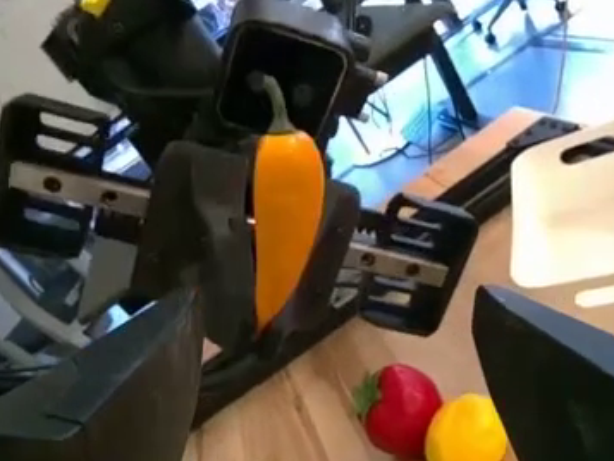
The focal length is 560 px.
in-plane offset from the gripper axis to the yellow fruit located at [466, 436] = 4.2 inches right; 8.8 inches down
in-plane offset from the gripper axis to the red fruit located at [398, 401] = 2.6 inches right; 8.8 inches down
fingers to the yellow fruit located at [466, 436] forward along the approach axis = 8.3 inches
gripper approach distance the red fruit located at [398, 401] = 9.8 inches
